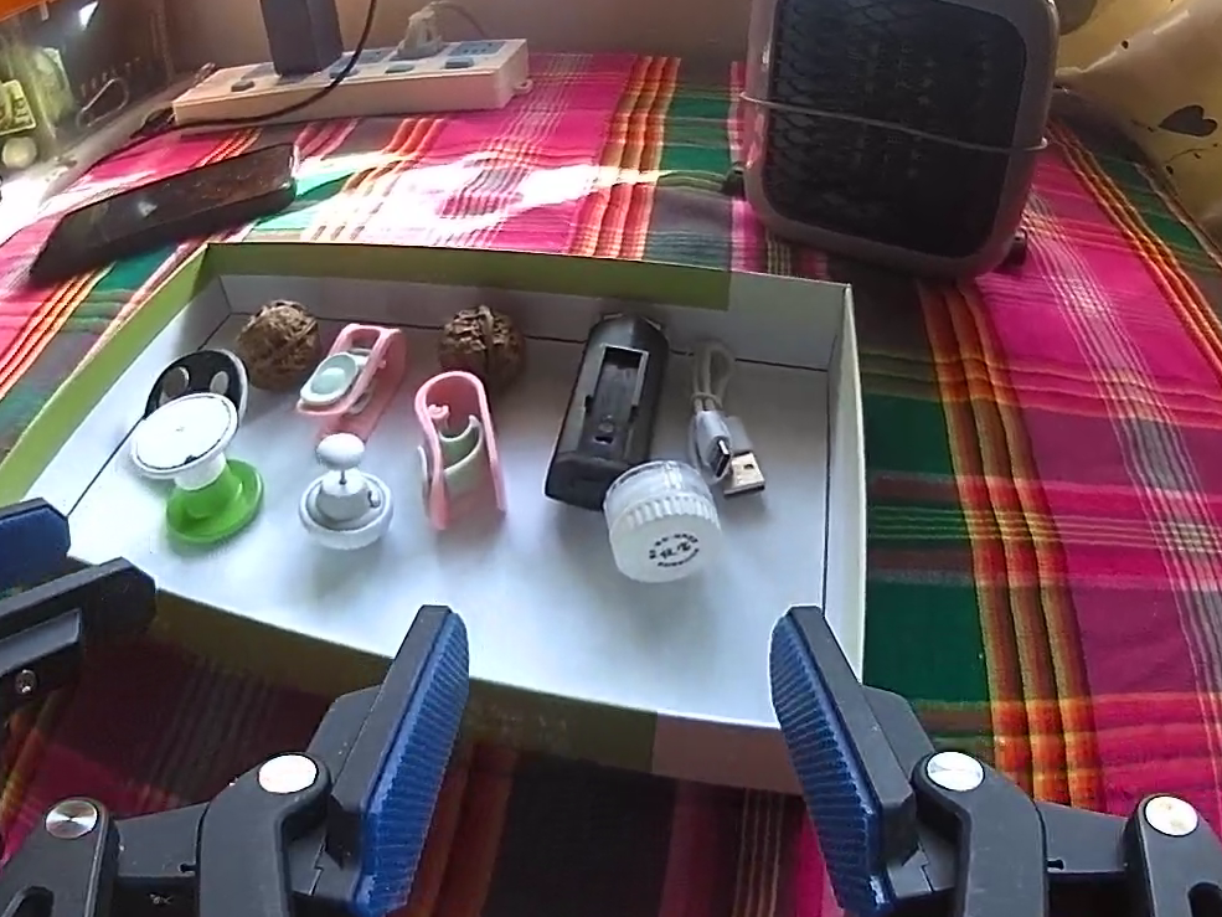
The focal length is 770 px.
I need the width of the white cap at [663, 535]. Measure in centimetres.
approximately 2.6 cm
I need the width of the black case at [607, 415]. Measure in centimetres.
approximately 2.4 cm
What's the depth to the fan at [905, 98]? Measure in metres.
approximately 0.241 m
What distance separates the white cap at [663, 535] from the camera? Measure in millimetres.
approximately 178 mm
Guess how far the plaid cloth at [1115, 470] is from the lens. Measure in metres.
approximately 0.216 m
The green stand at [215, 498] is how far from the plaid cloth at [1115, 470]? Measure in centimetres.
approximately 28.4 cm
